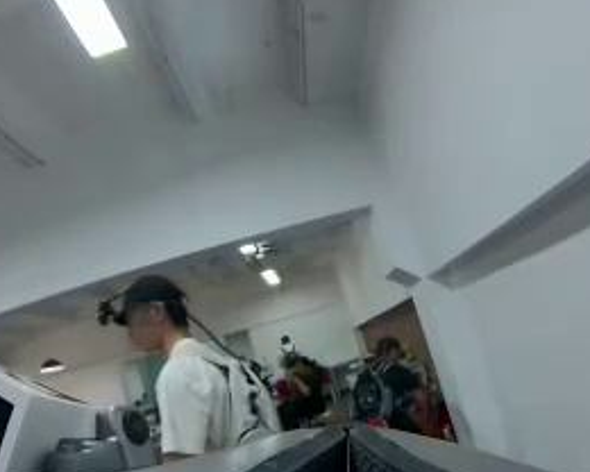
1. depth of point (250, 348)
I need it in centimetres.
432.7
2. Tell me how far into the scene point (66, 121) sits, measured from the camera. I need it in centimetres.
231.0
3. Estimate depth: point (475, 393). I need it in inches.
67.4
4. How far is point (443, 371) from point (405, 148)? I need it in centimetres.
137.0
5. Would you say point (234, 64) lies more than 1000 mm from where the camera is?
Yes
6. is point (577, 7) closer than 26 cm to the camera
No
